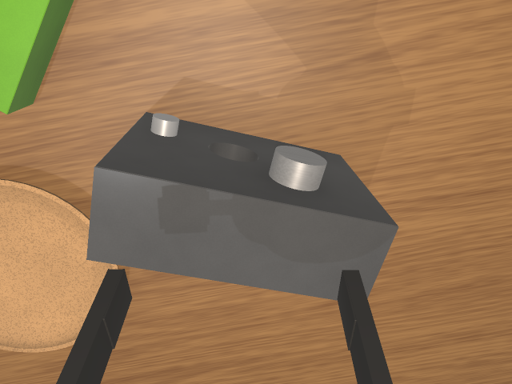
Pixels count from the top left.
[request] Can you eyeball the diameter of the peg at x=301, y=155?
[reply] 3.2 centimeters
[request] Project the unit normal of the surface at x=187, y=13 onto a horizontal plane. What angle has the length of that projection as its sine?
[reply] 0°
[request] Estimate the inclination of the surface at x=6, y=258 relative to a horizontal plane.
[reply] 0°
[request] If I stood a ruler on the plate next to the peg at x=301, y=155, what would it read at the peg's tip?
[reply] 1.6 centimeters
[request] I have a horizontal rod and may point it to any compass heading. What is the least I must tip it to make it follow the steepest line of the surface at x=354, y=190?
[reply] 90°
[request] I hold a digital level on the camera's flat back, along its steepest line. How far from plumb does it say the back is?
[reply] 66°
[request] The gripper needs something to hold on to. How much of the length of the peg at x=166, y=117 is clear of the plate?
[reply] 1.1 centimeters
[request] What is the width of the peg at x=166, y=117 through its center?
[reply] 1.8 centimeters
